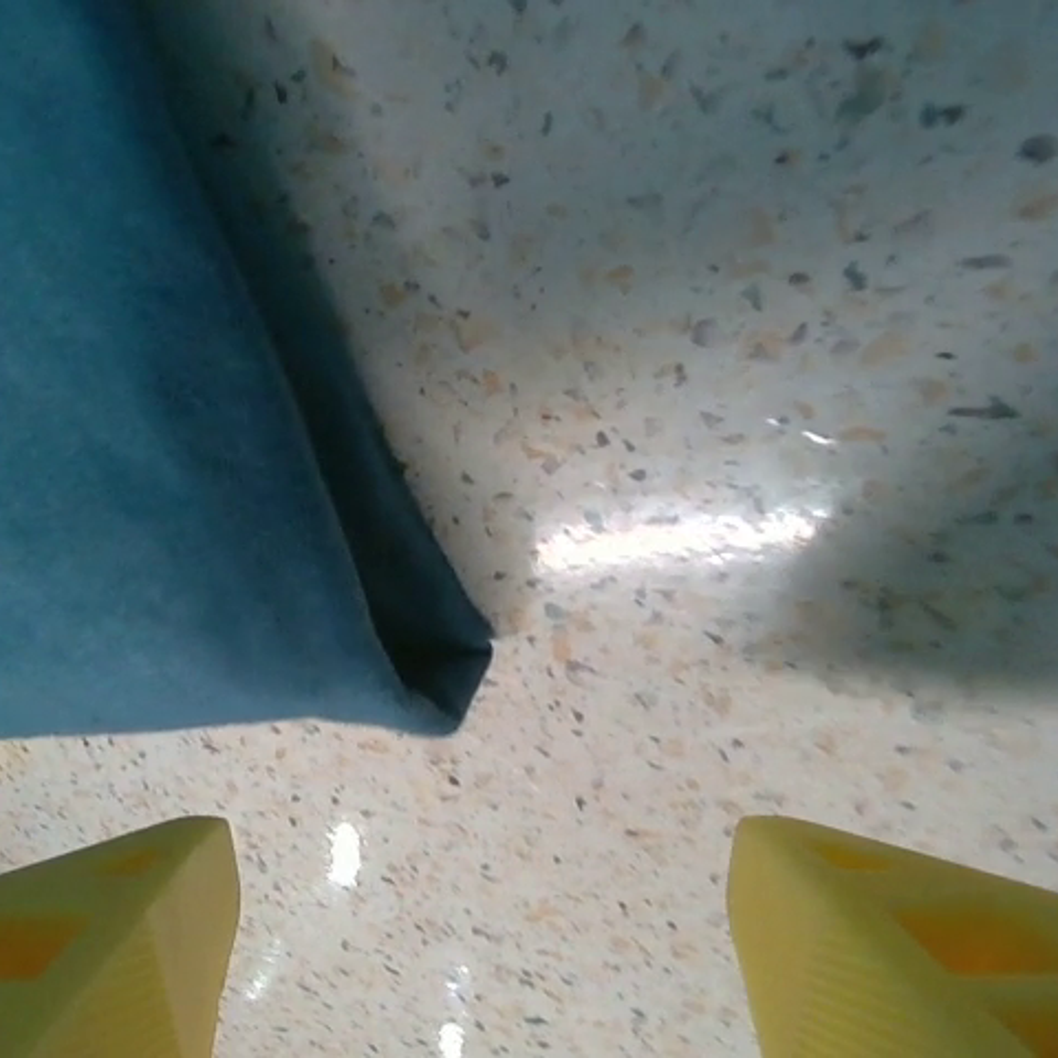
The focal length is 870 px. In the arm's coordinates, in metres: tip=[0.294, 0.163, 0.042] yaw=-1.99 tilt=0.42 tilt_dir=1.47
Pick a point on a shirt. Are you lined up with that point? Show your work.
Shirt: at (5, 375)
Going straight down, the gripper lands at: (573, 667)
Gap right in the image ≈ -0.069 m
Gap up in the image ≈ 0.039 m
Image right, in the arm's axes = (cos(yaw), sin(yaw)) = (cos(-1.99), sin(-1.99)) = (-0.407, -0.913)
Image up, in the arm's axes = (-sin(yaw), cos(yaw)) = (0.913, -0.407)
Move = gap right × image right + gap up × image up = -0.069 × (-0.407, -0.913) + 0.039 × (0.913, -0.407) = (0.064, 0.047) m
Target = tip + move = (0.294, 0.163) + (0.064, 0.047) = (0.358, 0.210) m
Distance to move = √(0.064² + 0.047²) = 0.079 m
Lined up (within 0.02 m)? 0.079 ≥ 0.02, so no
